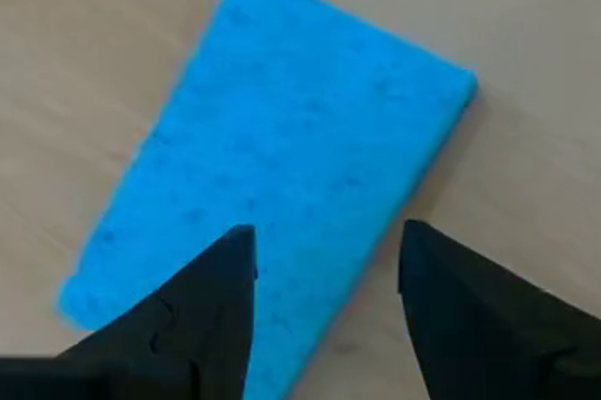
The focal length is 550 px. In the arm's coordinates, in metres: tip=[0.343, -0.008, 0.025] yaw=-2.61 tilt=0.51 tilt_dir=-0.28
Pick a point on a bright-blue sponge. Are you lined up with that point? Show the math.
Bright-blue sponge: pixel (310, 114)
Spot straight below the gripper: (339, 234)
Gap right in the picture: about -0.007 m
Gap up in the picture: about 0.027 m
Picture right, in the arm's axes = (cos(yaw), sin(yaw)) = (cos(-2.61), sin(-2.61)) = (-0.862, -0.507)
Picture up, in the arm's axes = (-sin(yaw), cos(yaw)) = (0.507, -0.862)
Move = gap right * picture right + gap up * picture up = -0.007 * (-0.862, -0.507) + 0.027 * (0.507, -0.862) = (0.020, -0.020) m
Target = tip + move = (0.343, -0.008) + (0.020, -0.020) = (0.363, -0.028) m
Distance to move = sqrt(0.020^2 + (-0.020)^2) = 0.028 m
Lined up (within 0.02 m)? 0.028 >= 0.02, so no
